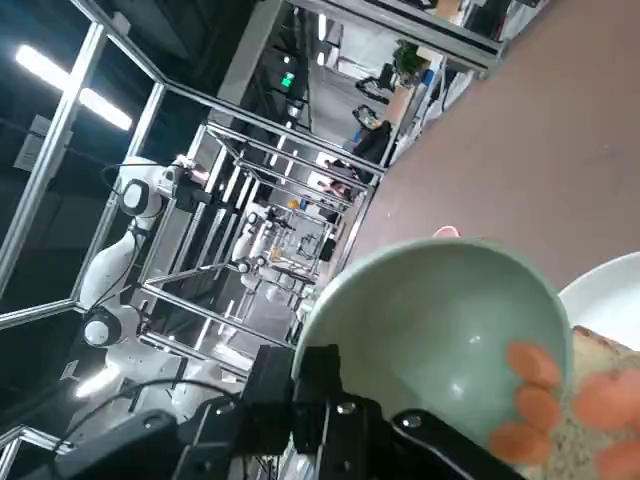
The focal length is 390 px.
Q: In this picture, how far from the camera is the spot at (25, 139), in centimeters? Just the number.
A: 305.8
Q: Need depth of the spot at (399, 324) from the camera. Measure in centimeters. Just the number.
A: 17.2
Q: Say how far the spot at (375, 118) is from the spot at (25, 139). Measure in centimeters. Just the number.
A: 292.8
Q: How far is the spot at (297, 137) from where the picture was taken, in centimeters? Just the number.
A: 191.0
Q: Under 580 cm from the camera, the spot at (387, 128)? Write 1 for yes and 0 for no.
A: 1
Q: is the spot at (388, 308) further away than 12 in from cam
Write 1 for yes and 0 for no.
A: 0
